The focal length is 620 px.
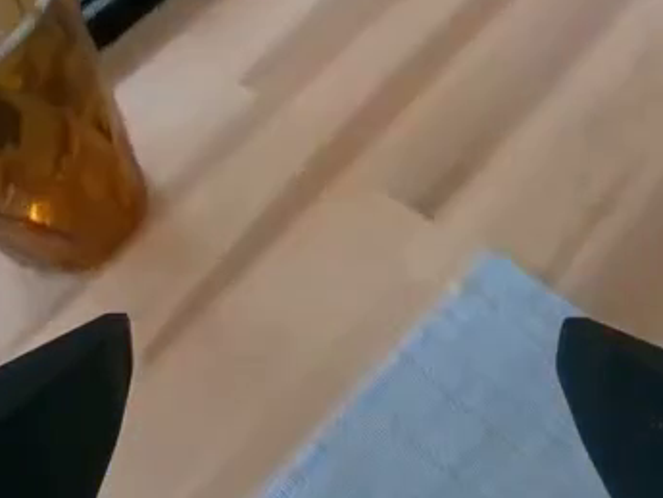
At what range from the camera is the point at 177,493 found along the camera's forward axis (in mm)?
213

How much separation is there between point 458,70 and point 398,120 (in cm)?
3.9

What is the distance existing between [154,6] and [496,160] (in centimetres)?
19.2

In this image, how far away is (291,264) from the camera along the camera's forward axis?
24.9cm

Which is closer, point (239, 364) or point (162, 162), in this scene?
point (239, 364)

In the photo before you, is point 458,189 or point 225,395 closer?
point 225,395

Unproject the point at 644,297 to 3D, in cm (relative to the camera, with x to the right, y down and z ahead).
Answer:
(11.4, 1.8, 23.2)

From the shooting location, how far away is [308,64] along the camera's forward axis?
295 millimetres

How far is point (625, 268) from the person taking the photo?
23.8 cm

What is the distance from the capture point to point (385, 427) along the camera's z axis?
217 mm

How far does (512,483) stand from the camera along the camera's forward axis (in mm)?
207

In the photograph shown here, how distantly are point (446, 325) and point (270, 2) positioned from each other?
190 millimetres

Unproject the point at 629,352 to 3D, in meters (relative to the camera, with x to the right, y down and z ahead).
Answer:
(0.043, 0.015, 0.093)

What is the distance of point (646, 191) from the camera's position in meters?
0.25

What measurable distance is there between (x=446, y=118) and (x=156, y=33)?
153 mm

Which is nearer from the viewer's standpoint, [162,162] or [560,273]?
[560,273]

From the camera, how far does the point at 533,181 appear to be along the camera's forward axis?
0.26m

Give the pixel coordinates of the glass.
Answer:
[27, 141]
